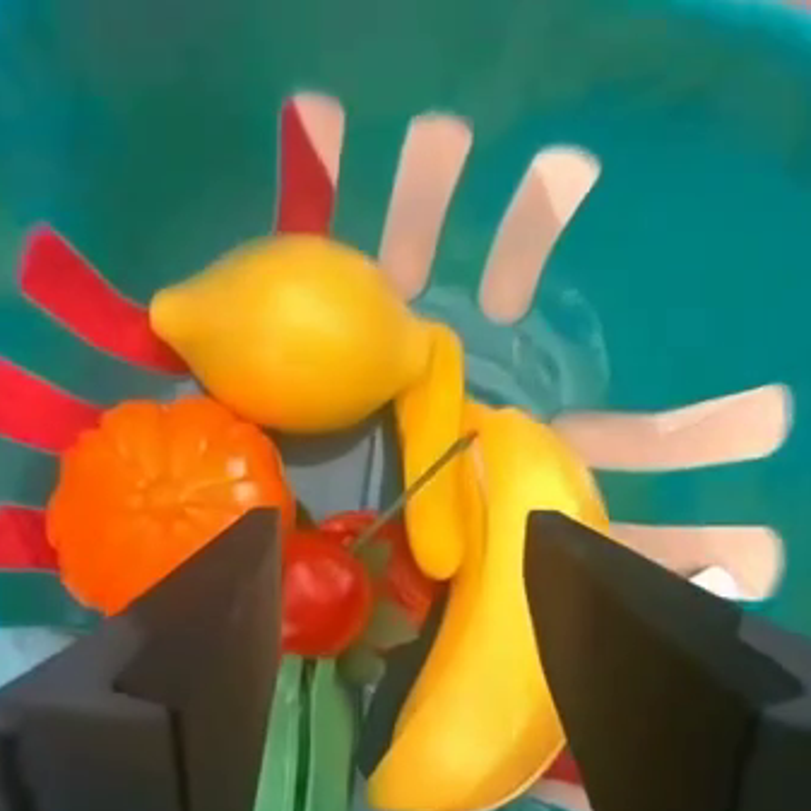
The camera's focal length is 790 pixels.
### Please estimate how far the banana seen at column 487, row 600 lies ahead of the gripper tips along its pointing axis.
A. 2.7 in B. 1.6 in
B

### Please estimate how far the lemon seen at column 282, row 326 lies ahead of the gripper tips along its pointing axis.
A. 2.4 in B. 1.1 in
A

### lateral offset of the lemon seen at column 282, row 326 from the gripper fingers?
Left 0.7 in

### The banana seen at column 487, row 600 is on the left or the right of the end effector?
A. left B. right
B

